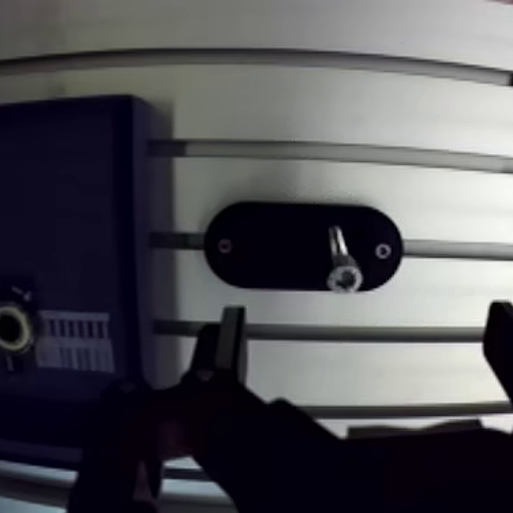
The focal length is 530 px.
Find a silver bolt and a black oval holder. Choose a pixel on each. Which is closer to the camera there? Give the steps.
Silver bolt: pixel (345, 277), depth ≈ 23.5 cm
Black oval holder: pixel (265, 238), depth ≈ 26.7 cm
Compare the depths: 23.5 < 26.7
Closer: silver bolt
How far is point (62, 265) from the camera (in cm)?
27.8
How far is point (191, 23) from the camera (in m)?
0.26
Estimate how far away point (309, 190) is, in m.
0.28
